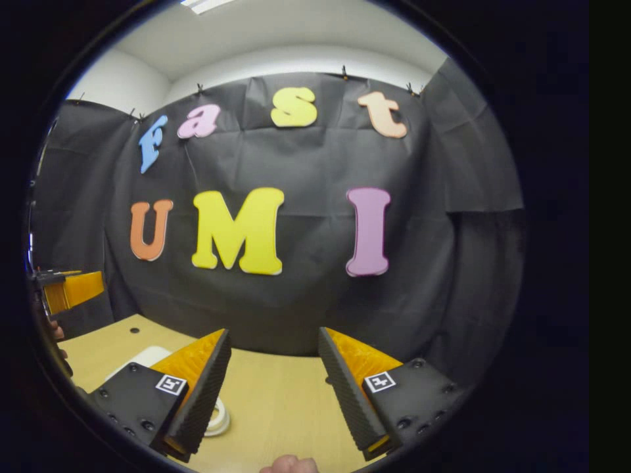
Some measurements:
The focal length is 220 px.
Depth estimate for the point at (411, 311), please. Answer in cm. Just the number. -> 74.9
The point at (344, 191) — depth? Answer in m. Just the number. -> 0.761
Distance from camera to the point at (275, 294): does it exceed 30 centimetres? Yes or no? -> Yes.
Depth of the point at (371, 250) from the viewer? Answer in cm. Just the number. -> 74.5
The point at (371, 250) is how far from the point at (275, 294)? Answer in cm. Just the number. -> 38.4
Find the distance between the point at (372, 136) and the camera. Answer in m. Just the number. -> 0.782
